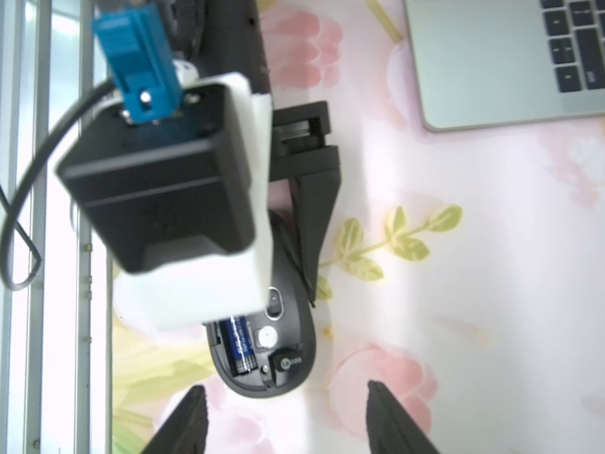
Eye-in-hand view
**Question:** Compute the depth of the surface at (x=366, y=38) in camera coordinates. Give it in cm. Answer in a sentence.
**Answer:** The distance from the camera to the surface at (x=366, y=38) is 21.7 cm.

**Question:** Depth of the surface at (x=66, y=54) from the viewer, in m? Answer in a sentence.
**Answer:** The surface at (x=66, y=54) appears at a camera distance of 0.200 m.

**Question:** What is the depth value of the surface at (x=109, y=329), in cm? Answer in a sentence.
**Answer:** Seen from the camera, the surface at (x=109, y=329) lies at a depth of 18.7 cm.

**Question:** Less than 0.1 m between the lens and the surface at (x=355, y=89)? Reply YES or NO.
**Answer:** NO

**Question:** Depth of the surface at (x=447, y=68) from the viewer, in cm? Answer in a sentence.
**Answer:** The range from the camera to the surface at (x=447, y=68) is 21.1 cm.

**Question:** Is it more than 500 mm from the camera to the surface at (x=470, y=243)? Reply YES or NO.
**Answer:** NO

